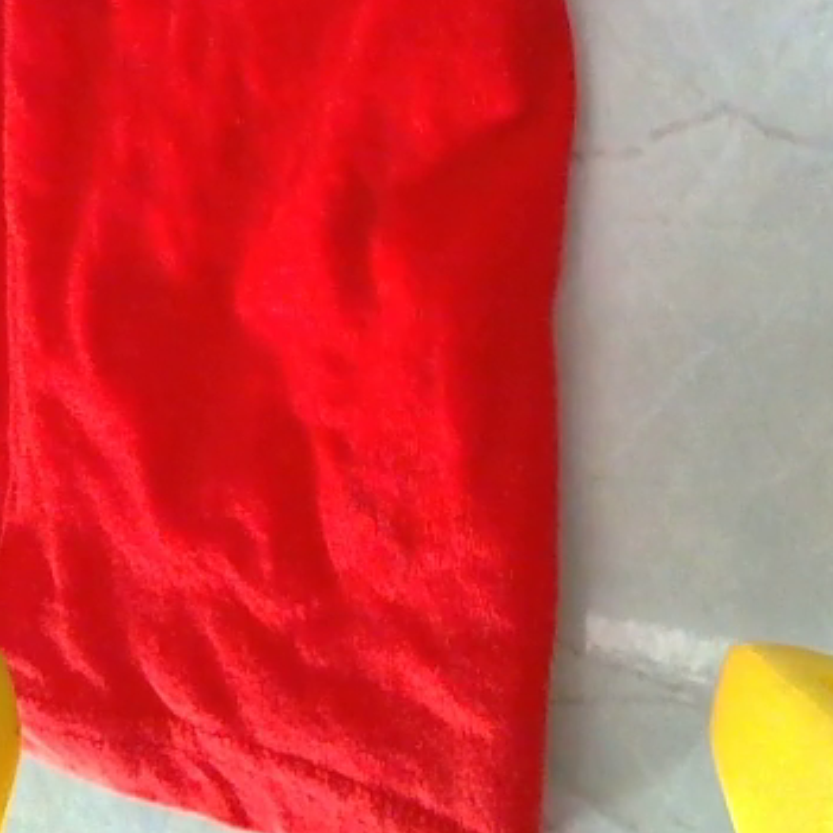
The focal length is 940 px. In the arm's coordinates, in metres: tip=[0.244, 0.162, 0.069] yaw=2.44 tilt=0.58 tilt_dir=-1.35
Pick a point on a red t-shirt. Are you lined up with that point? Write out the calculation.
Red t-shirt: at (148, 297)
Where the gripper would land: (519, 546)
Offset right in the picture ~ -0.069 m
Offset up in the picture ~ 0.036 m
Picture right, in the arm's axes = (cos(yaw), sin(yaw)) = (cos(2.44), sin(2.44)) = (-0.764, 0.645)
Picture up, in the arm's axes = (-sin(yaw), cos(yaw)) = (-0.645, -0.764)
Move = offset right * picture right + offset up * picture up = -0.069 * (-0.764, 0.645) + 0.036 * (-0.645, -0.764) = (0.029, -0.072) m
New position = tip + move = (0.244, 0.162) + (0.029, -0.072) = (0.273, 0.090) m
Length of the move = sqrt(0.029**2 + (-0.072)**2) = 0.078 m
Lined up (within 0.02 m)? 0.078 >= 0.02, so no
